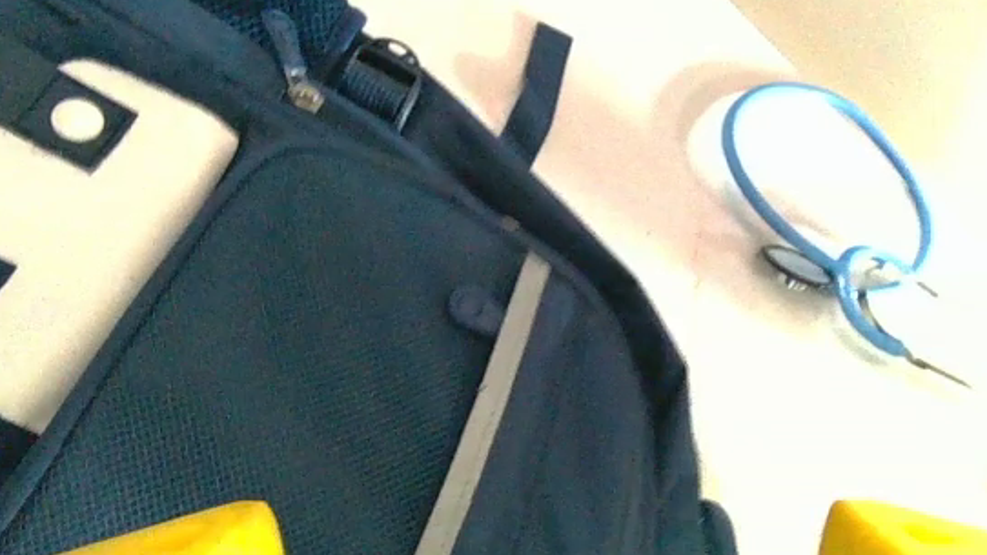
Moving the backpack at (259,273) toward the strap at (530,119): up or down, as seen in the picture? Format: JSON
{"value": "up"}
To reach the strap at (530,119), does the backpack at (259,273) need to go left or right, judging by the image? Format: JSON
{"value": "right"}
